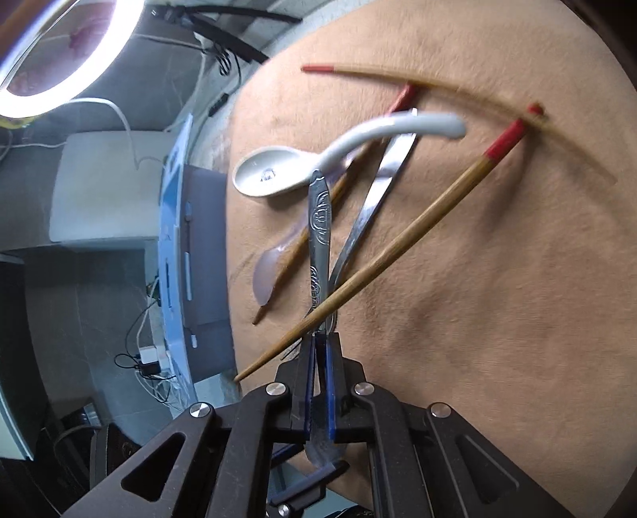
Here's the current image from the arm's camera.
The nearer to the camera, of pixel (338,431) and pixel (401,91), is pixel (338,431).
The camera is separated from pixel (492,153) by 0.06 m.
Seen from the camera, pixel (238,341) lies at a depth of 0.23 m.
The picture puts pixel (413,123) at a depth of 0.08 m.
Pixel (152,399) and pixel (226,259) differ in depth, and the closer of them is pixel (226,259).
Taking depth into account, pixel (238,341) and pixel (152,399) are 0.79 m apart.
